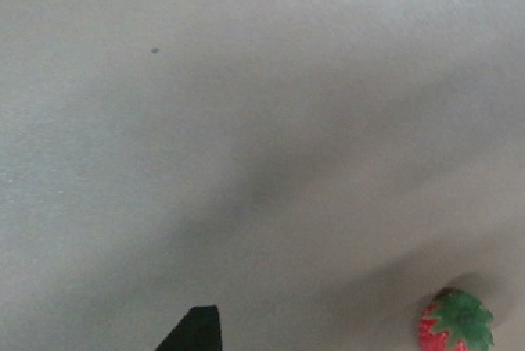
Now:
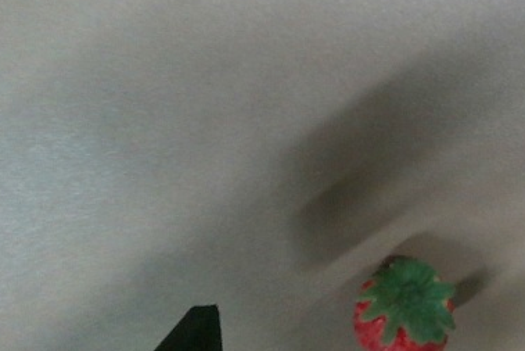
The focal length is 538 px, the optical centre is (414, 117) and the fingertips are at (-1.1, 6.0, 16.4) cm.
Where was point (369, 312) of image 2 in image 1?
[435, 327]
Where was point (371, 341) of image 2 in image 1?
[435, 349]
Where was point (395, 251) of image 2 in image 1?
[449, 284]
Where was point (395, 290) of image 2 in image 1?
[455, 313]
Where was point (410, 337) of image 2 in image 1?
[466, 348]
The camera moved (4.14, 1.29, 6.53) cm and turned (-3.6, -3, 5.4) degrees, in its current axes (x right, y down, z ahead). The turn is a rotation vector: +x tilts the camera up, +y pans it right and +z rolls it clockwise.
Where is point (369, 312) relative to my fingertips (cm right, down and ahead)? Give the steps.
Match in image 1: (435, 327)
Lens distortion: small
With the camera's turn undone = (435, 327) rotated by (3.6, 3, -5.4) degrees = (480, 286)
Disparity in x = 480 - 369 = 111 px
Pixels from centre = 480 - 414 = 66 px
Depth = (focal length · move right - pixels from centre · move ahead) / disparity = (538 · 4.14 - 66 · 6.53) / 111 = (2227.32 - 430.98) / 111 = 1796.34 / 111 = 16.2 cm
Right of the camera = (x - centre x) · depth / focal length = (369 - 414) · 16.2 / 538 = -1.4 cm
Down from the camera = (y - centre y) · depth / focal length = (312 - 117) · 16.2 / 538 = 5.9 cm
From the fingertips = (right, down, depth) - fingertips = (-1.4, 5.9, 16.2) - (-1.1, 6.0, 16.4) = (-0.3, -0.1, -0.2) cm
Between the fingers? yes
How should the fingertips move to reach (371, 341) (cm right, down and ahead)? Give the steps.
Match in image 1: (435, 349)
Lens distortion: small
With the camera's turn undone = (435, 349) rotated by (3.6, 3, -5.4) degrees = (482, 307)
Disparity in x = 482 - 371 = 111 px
Pixels from centre = 482 - 414 = 68 px
Depth = (focal length · move right - pixels from centre · move ahead) / disparity = (538 · 4.14 - 68 · 6.53) / 111 = (2227.32 - 444.04) / 111 = 1783.28 / 111 = 16.1 cm
Right of the camera = (x - centre x) · depth / focal length = (371 - 414) · 16.1 / 538 = -1.3 cm
Down from the camera = (y - centre y) · depth / focal length = (341 - 117) · 16.1 / 538 = 6.7 cm
From the fingertips = (right, down, depth) - fingertips = (-1.3, 6.7, 16.1) - (-1.1, 6.0, 16.4) = (-0.2, 0.7, -0.3) cm
Between the fingers? yes
